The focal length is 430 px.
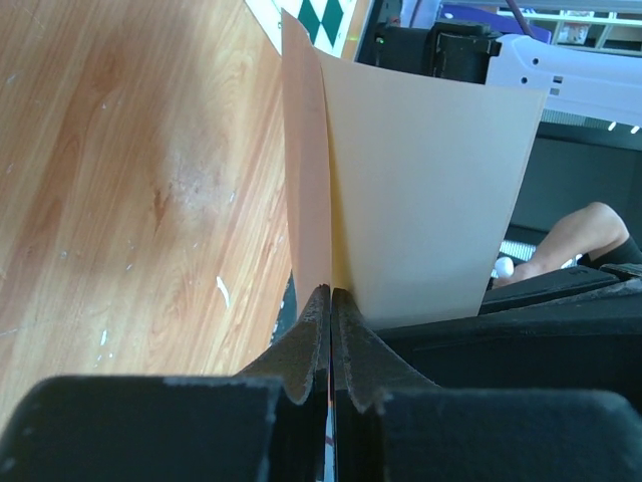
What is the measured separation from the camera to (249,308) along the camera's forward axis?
1.215 feet

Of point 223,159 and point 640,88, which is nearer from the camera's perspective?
point 223,159

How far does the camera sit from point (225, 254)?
12.45 inches

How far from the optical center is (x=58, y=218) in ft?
0.621

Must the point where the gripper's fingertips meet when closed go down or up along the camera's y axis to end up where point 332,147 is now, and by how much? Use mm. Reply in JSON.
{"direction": "up", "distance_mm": 43}

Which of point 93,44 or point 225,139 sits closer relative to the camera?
point 93,44

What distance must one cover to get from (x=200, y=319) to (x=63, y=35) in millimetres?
190

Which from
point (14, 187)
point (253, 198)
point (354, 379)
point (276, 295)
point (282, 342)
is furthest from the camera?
point (276, 295)

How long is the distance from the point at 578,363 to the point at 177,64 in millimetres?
227

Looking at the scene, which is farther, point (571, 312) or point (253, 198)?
point (253, 198)

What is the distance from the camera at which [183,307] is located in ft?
0.933

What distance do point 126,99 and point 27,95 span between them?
0.048 meters

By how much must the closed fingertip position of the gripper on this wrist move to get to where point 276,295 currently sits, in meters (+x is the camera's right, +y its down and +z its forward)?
(-0.046, 0.033, 0.264)

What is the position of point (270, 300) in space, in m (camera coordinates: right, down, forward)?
(-0.047, 0.055, 0.404)

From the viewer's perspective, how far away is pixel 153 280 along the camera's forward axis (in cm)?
25.4

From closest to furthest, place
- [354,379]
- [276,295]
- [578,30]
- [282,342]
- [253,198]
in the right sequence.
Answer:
1. [354,379]
2. [282,342]
3. [253,198]
4. [276,295]
5. [578,30]

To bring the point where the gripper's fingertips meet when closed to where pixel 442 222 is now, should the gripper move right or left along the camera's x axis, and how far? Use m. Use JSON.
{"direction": "right", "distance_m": 0.026}

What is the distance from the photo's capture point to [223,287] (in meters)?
0.324

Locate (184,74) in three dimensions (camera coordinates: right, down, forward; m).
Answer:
(-0.075, -0.091, 0.240)

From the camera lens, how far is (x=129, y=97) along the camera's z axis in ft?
0.689

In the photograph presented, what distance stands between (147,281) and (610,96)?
39.0 centimetres

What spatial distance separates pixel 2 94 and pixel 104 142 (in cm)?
4.7

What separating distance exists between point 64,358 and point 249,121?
0.186 metres

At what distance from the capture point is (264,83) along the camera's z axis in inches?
12.33

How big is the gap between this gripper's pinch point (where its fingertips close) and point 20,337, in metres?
0.137

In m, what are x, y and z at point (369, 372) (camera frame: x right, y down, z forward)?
(0.009, 0.024, 0.080)

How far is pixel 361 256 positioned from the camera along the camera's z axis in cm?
11.5
